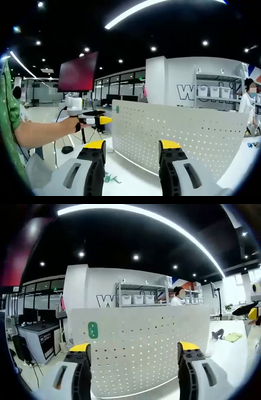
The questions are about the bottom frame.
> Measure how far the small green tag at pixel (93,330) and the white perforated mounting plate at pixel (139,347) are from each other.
13.9 centimetres
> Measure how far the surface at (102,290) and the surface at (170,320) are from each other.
256.5 centimetres
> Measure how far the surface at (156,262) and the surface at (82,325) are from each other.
321.7 centimetres
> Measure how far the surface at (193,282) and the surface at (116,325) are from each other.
571.8 centimetres
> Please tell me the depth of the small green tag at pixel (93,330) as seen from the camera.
19.6 centimetres
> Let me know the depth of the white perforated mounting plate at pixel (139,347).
23.1 centimetres
